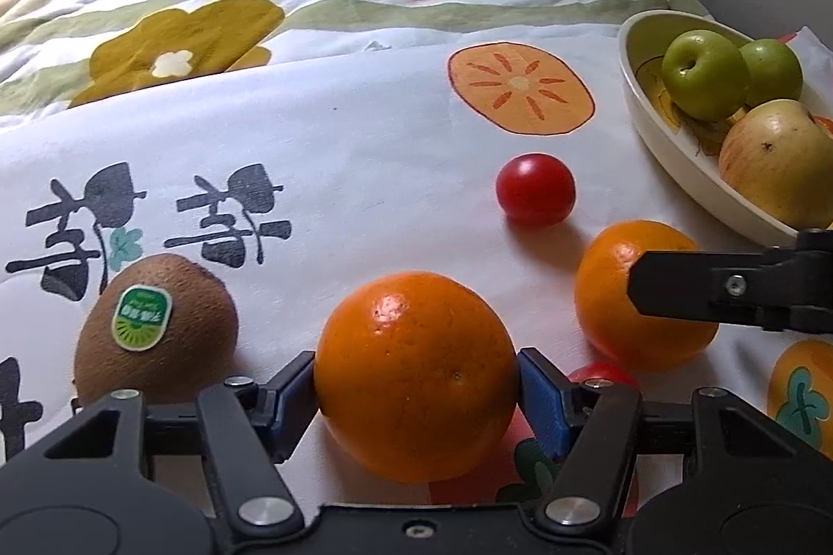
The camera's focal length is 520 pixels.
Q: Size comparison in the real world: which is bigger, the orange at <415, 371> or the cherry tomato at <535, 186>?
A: The orange.
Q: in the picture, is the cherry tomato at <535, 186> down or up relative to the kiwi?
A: Up.
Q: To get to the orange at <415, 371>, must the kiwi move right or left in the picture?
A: Right.
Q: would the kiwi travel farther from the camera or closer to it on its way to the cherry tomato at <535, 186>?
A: Farther.
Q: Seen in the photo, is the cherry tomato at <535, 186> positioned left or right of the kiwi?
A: Right.
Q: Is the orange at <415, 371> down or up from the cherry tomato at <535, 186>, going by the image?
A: Down.
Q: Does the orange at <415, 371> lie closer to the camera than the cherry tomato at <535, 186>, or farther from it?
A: Closer.
